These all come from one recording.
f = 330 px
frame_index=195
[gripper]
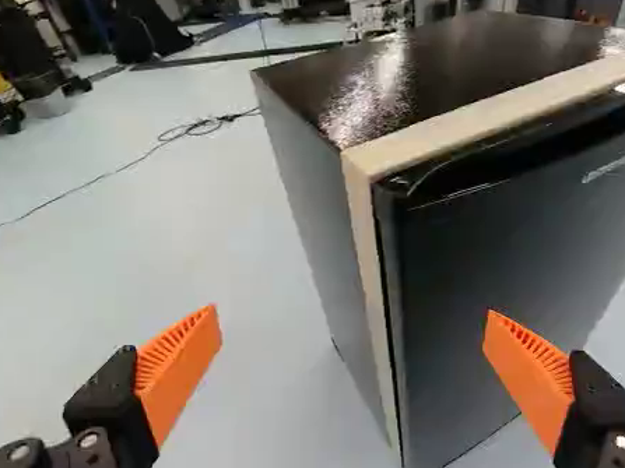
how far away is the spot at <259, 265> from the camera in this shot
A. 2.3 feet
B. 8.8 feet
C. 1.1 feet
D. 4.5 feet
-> D.
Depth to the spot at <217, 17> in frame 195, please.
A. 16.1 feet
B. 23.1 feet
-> B.
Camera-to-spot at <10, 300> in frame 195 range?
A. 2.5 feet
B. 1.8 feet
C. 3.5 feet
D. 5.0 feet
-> D.
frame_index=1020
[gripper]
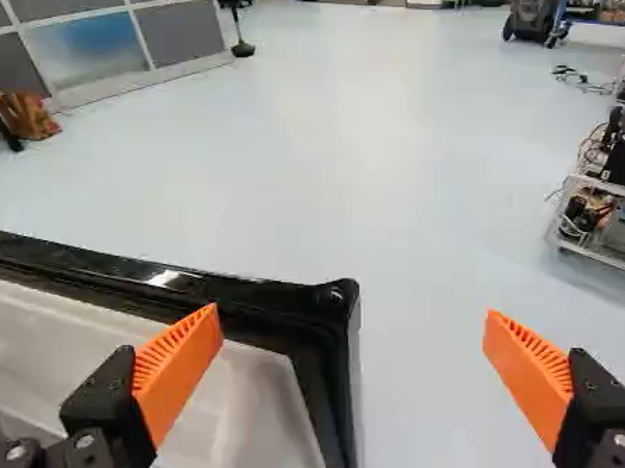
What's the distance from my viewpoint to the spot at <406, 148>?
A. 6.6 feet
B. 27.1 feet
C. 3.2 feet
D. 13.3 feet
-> A.
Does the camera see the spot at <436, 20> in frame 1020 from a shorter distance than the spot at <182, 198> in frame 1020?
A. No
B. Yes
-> A.
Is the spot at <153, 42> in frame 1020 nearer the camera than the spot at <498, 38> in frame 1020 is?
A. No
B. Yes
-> B.
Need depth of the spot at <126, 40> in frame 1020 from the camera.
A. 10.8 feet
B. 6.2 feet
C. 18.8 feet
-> A.
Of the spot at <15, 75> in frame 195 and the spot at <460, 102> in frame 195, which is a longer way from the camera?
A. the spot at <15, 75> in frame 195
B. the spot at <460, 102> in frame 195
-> A.
